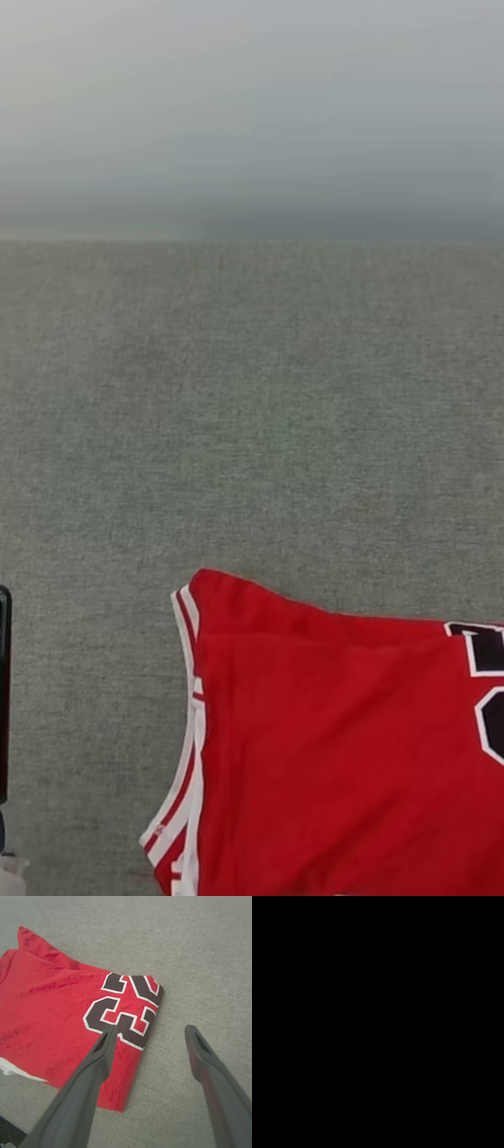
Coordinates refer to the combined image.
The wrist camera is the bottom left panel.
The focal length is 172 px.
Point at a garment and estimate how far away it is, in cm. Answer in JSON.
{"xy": [40, 1014], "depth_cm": 18.3}
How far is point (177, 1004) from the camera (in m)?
0.21
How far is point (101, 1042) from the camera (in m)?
0.09
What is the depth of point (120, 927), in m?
0.28
